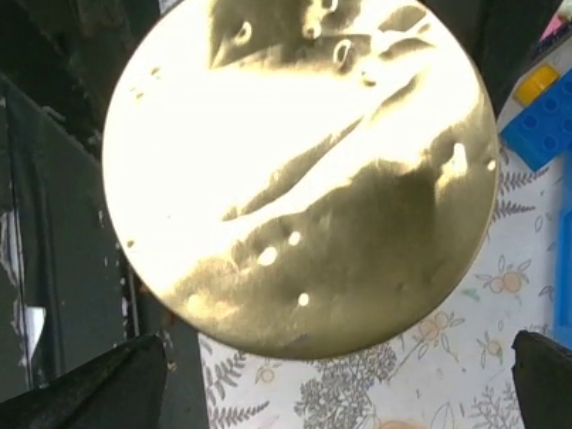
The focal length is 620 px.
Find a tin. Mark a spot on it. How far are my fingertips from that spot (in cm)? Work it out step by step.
Where the fingertips would meet: at (337, 347), depth ≈ 14.9 cm
Tin: at (301, 158), depth ≈ 12.6 cm
Forward = object depth − fingertip depth = 12.6 − 14.9 = -2.3 cm
Right of the fingertips ≈ -0.7 cm
Down from the fingertips ≈ -4.1 cm
Total distance = √(forward² + right² + down²) = √((-2.3)² + (-0.7)² + (-4.1)²) = 4.8 cm
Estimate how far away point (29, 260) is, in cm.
37.1
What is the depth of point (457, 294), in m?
0.383
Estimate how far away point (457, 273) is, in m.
0.130
